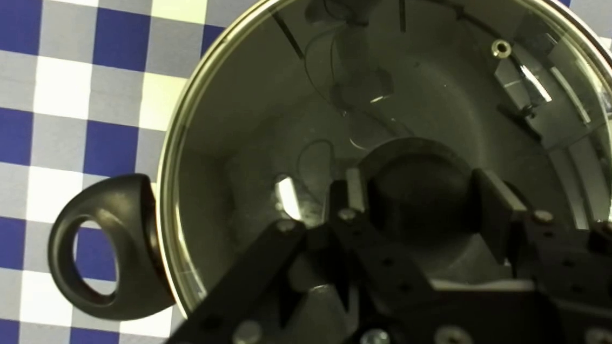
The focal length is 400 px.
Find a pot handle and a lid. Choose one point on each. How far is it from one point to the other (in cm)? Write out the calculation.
Pot handle: at (120, 257), depth ≈ 21.9 cm
Lid: at (430, 78), depth ≈ 21.3 cm
Offset in the image plane ≈ 19.6 cm
Depth offset = 21.9 - 21.3 = 0.6 cm
Straight-line distance = √(offset in the image plane² + depth offset²) = √(19.6² + 0.6²) = 19.6 cm
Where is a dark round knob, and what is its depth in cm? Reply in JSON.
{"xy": [423, 182], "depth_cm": 15.3}
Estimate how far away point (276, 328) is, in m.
0.100
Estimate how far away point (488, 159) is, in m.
0.210
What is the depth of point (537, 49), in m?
0.203
